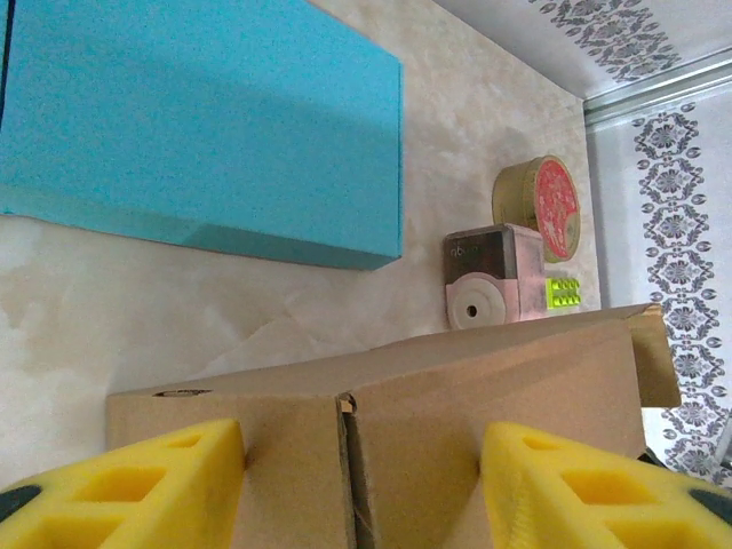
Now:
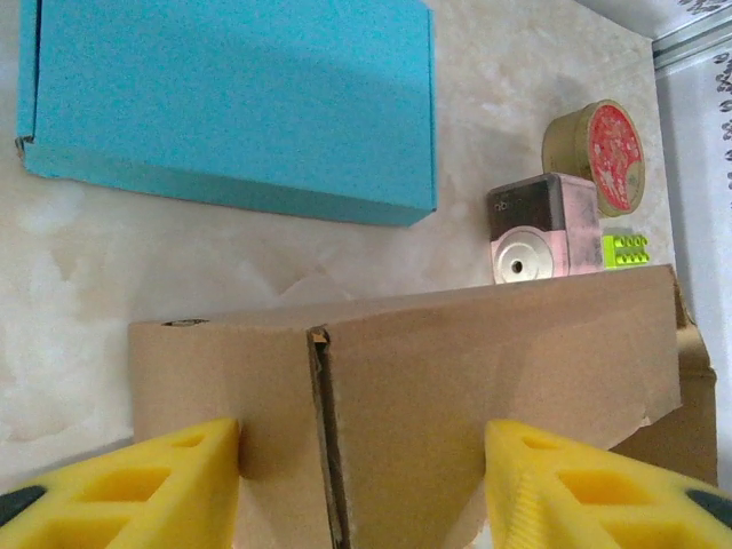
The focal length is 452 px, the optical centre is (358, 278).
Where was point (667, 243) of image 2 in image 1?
[594, 284]
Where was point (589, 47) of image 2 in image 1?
[533, 103]
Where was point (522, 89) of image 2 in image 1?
[476, 139]
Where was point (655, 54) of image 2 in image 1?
[585, 112]
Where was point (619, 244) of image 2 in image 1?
[556, 286]
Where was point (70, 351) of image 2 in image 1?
[14, 407]
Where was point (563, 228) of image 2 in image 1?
[515, 277]
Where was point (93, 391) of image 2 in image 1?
[39, 451]
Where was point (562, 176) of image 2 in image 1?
[514, 228]
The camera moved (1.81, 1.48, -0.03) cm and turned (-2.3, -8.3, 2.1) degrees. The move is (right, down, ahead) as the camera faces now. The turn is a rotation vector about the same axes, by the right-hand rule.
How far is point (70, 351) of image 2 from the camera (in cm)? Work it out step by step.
Same point in image 1: (14, 407)
Lens distortion: small
Without the rotation = (14, 407) rotated by (2.3, 8.3, -2.1) degrees = (115, 387)
Parallax in x = 115 - 70 = 45 px
Pixels from centre = 115 - 358 = -243 px
Depth = (focal length × move right - pixels from centre × move ahead) / parallax = (452 × 1.81 - (-243) × (-0.03)) / 45 = (818.12 - 7.29) / 45 = 810.83 / 45 = 18.0 cm
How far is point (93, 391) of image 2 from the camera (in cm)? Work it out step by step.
Same point in image 1: (39, 451)
Lens distortion: small
Without the rotation = (39, 451) rotated by (2.3, 8.3, -2.1) degrees = (137, 427)
Parallax in x = 137 - 93 = 44 px
Pixels from centre = 137 - 358 = -221 px
Depth = (focal length × move right - pixels from centre × move ahead) / parallax = (452 × 1.81 - (-221) × (-0.03)) / 44 = (818.12 - 6.63) / 44 = 811.49 / 44 = 18.4 cm
